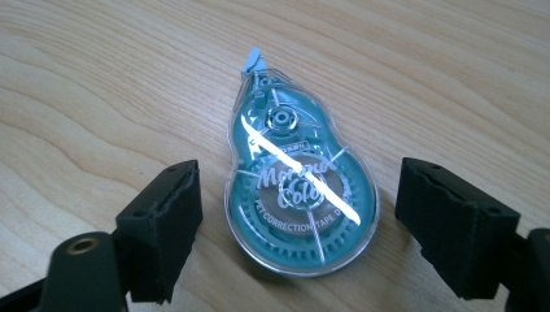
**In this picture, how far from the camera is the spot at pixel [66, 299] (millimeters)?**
46

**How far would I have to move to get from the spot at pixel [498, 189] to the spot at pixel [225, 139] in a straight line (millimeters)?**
110

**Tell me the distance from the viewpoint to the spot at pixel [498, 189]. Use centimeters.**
10.8

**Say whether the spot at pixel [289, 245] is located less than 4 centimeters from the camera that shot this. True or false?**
False

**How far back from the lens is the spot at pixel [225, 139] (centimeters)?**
11.9

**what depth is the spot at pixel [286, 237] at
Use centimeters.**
9.2

